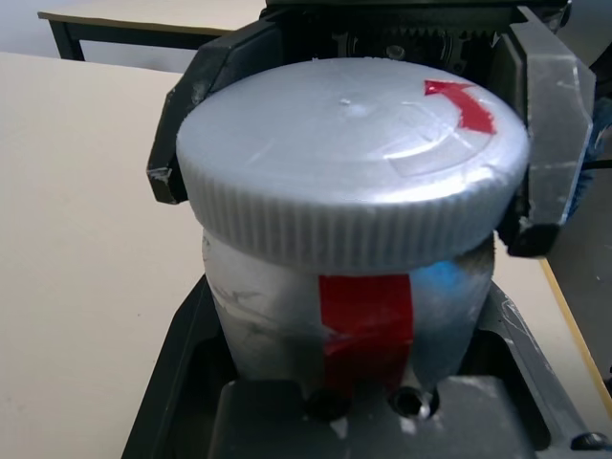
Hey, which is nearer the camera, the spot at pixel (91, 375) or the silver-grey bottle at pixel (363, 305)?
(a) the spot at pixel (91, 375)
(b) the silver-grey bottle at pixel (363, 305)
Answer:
b
